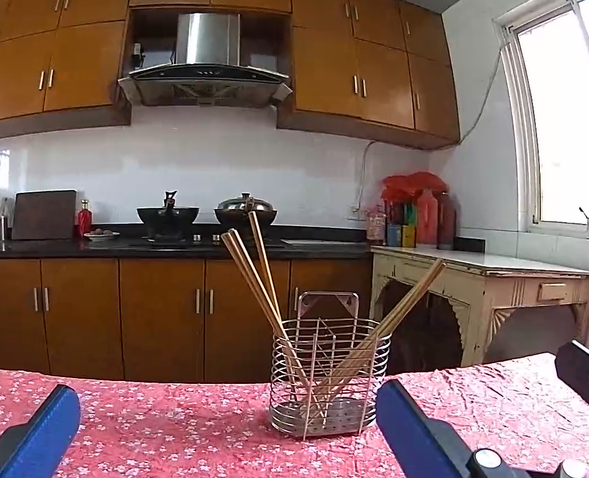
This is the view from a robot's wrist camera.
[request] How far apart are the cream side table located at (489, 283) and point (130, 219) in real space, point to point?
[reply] 180.0 cm or so.
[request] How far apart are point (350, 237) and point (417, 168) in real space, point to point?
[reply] 73.2 cm or so.
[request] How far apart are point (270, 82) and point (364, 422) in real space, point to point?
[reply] 162.5 cm or so.
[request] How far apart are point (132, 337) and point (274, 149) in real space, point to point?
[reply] 133.6 cm or so.
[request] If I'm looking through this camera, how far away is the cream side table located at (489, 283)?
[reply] Estimated at 90.8 cm.
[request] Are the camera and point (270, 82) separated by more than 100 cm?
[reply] yep
